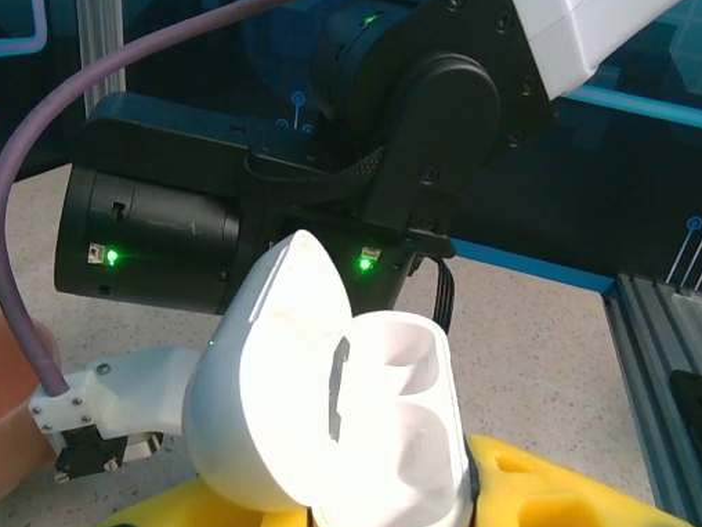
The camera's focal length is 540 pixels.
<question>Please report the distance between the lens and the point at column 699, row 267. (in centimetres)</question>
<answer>64.5 cm</answer>
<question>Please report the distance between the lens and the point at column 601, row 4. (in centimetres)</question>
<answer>16.8 cm</answer>
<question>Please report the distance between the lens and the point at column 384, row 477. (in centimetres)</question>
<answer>7.1 cm</answer>
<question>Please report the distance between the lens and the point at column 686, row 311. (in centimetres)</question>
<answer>60.7 cm</answer>
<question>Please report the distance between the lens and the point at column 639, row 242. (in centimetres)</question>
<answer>65.5 cm</answer>
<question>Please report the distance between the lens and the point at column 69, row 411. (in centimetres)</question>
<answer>21.7 cm</answer>
